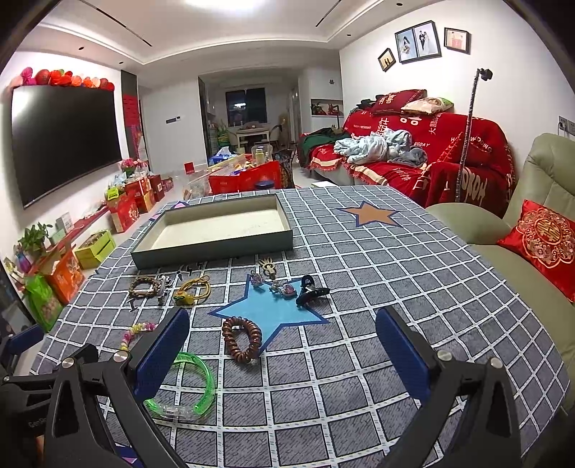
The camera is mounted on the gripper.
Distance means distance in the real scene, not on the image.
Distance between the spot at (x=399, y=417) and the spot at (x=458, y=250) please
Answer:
It comes to 33.4 cm.
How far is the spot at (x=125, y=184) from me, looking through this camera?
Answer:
Depth: 216.1 cm.
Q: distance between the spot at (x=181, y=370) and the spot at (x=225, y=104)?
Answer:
About 623.7 cm, straight-line.
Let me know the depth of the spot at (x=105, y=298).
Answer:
Maybe 27.3 cm.
